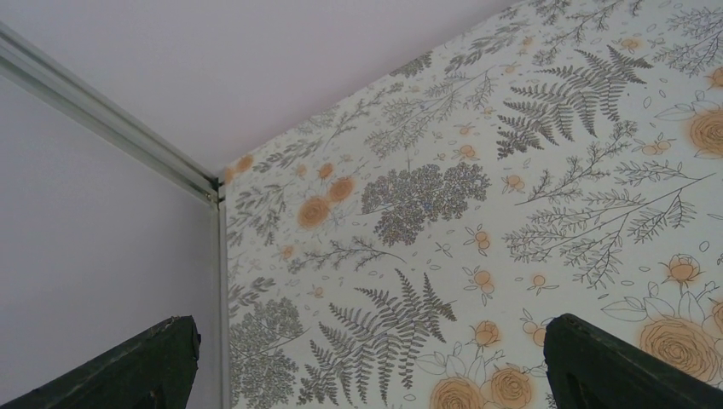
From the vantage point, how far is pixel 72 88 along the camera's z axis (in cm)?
38.7

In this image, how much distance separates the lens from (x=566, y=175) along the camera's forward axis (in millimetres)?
314

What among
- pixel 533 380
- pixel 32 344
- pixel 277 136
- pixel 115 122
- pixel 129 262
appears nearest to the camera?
pixel 533 380

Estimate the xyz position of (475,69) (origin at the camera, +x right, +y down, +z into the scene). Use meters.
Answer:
(0.127, -0.151, 0.415)

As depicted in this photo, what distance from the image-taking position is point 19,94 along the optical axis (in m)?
0.353

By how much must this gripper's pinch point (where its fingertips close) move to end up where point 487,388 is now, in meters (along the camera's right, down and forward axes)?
(0.088, 0.099, 0.169)

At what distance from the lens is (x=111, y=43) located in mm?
382

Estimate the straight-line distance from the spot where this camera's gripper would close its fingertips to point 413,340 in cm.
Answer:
22.5

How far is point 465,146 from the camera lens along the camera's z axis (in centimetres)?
37.2

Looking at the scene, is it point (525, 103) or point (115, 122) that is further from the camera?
point (115, 122)

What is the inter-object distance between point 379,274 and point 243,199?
22.8 centimetres

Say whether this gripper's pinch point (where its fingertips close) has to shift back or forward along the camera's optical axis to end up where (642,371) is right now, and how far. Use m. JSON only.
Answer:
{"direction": "back", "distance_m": 0.033}

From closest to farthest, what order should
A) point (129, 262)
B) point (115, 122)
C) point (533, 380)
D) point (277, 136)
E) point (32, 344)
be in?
point (533, 380), point (32, 344), point (129, 262), point (115, 122), point (277, 136)

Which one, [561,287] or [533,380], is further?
[561,287]

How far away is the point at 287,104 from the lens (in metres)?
0.494

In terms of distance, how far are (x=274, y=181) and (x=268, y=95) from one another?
0.113 metres

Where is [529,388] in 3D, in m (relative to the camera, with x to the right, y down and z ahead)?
(0.115, 0.128, 0.253)

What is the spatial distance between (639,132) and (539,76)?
11.2cm

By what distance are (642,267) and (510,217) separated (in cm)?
9.8

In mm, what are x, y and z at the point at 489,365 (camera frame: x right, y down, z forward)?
(93, 119, 270)

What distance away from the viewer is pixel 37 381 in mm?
267

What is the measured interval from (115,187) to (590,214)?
1.548 feet

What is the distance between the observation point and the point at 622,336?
0.245 m

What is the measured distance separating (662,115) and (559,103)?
80 mm

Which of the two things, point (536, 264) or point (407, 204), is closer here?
point (536, 264)

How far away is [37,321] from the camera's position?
0.283 meters

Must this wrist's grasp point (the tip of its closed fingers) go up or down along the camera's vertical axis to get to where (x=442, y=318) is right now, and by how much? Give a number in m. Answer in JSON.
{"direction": "down", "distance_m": 0.059}
